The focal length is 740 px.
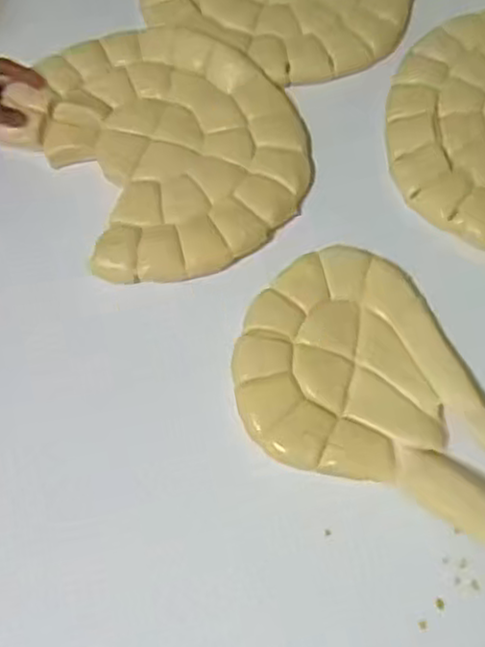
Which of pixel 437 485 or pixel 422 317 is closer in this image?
pixel 437 485

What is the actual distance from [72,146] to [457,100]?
1.280ft

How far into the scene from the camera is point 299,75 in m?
0.77

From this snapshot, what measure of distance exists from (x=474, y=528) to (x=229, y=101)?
0.47 metres

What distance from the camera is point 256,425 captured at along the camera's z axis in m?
0.61

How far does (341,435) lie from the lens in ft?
1.96

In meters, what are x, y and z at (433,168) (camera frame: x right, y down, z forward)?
(0.186, -0.151, 0.706)

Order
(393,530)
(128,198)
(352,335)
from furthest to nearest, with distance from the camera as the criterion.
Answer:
(128,198) > (352,335) > (393,530)

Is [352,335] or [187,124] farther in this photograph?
[187,124]

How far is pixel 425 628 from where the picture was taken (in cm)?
54.4

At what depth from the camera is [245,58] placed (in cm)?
77.8

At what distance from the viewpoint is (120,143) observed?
747mm

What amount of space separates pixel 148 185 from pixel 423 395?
0.33m

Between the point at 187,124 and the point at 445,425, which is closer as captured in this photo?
the point at 445,425

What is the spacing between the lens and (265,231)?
68.1cm

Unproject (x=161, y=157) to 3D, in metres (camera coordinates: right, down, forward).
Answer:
(-0.079, -0.163, 0.732)

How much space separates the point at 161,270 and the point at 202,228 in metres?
0.05

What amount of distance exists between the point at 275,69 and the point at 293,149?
10.9cm

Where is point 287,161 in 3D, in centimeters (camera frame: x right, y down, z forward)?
(4.4, -15.6, 71.0)

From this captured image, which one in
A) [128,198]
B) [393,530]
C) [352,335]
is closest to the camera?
[393,530]

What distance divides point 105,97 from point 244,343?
31.6 centimetres

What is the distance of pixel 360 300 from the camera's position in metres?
0.65

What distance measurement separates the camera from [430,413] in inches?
23.48
